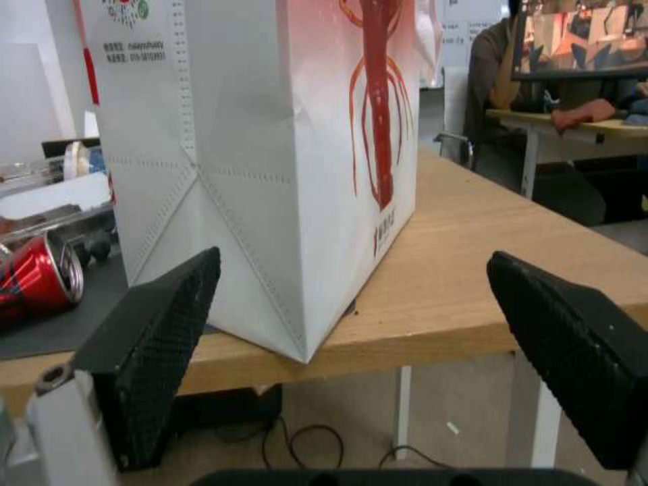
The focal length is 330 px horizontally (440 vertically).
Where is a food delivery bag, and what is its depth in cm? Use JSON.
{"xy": [270, 169], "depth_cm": 19.0}
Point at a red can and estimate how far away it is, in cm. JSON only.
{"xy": [37, 281], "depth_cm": 26.4}
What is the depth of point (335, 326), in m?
0.238
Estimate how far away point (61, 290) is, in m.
0.274
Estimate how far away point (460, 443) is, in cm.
104.3
